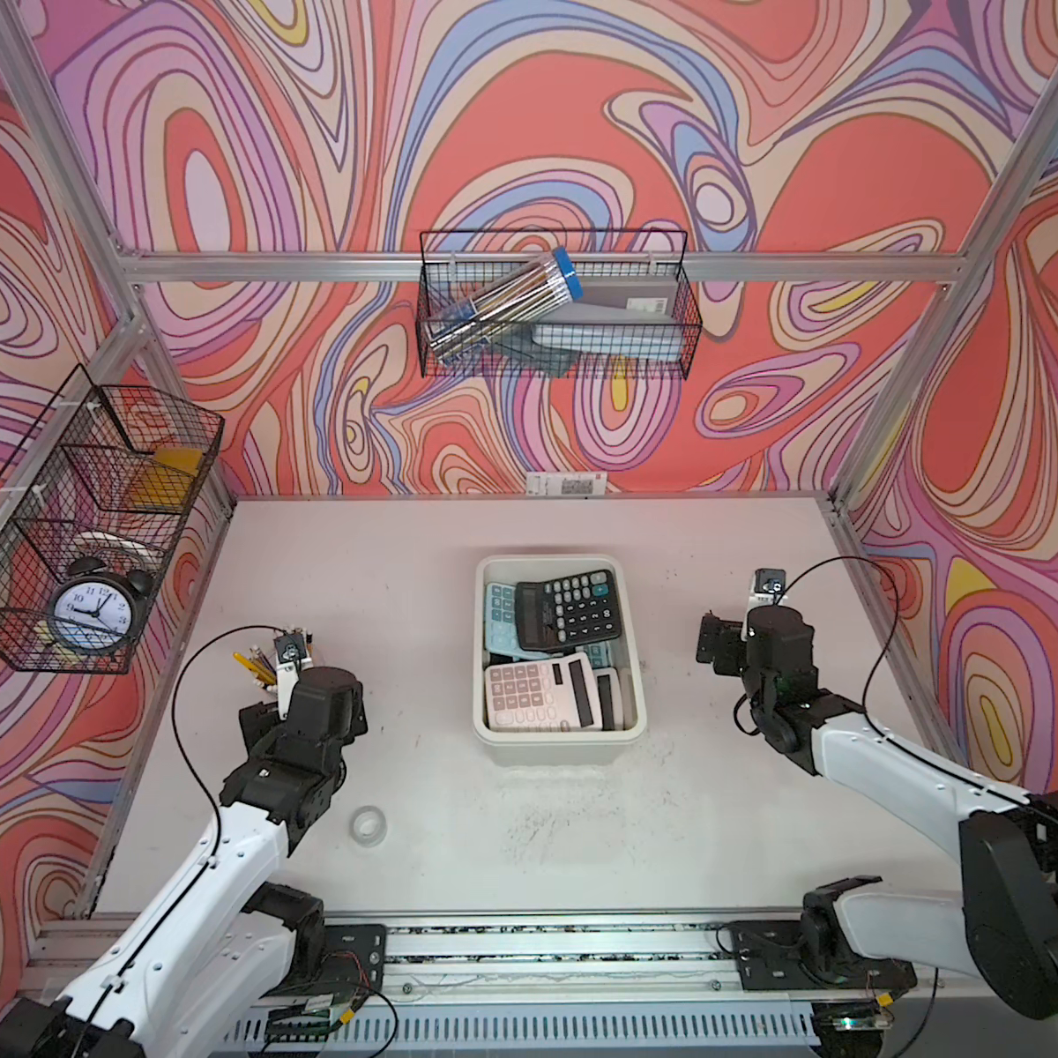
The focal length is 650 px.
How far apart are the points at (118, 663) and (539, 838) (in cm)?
54.4
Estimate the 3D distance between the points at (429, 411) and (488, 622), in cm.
41.6
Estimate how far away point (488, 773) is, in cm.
89.6
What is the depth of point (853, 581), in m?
1.119
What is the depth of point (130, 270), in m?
0.896
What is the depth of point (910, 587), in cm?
106.5
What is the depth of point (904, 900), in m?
0.566
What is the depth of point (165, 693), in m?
1.016
